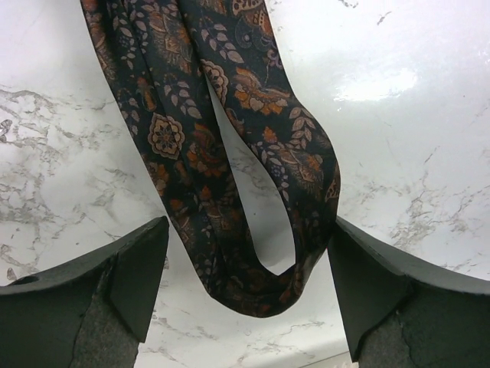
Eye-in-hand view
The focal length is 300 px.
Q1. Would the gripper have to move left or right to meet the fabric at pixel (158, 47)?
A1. Looks like left.

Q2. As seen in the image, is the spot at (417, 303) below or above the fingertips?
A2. In the image, the spot at (417, 303) is below the fingertips.

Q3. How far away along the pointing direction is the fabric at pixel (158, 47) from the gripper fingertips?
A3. Estimated 4.2 centimetres.

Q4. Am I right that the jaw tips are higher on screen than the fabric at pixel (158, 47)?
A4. No.

